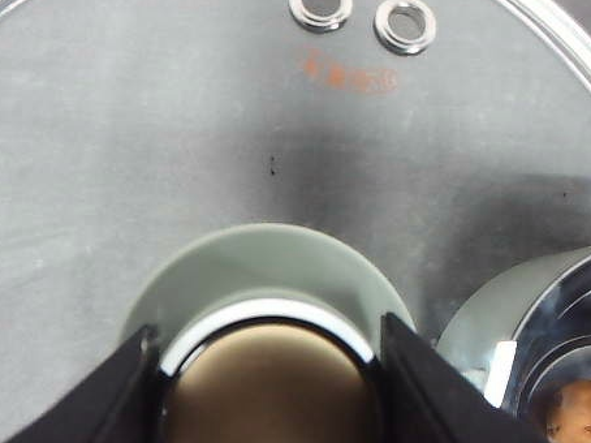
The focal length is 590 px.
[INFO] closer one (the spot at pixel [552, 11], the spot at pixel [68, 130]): The spot at pixel [552, 11].
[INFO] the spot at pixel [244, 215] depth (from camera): 0.469 m.
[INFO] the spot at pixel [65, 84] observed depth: 0.486 m.
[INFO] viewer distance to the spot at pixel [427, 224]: 0.475 m.
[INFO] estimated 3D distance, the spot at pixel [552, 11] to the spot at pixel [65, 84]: 0.416 m.
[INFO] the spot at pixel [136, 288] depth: 0.451 m.
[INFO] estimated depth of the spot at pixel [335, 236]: 0.469 m.
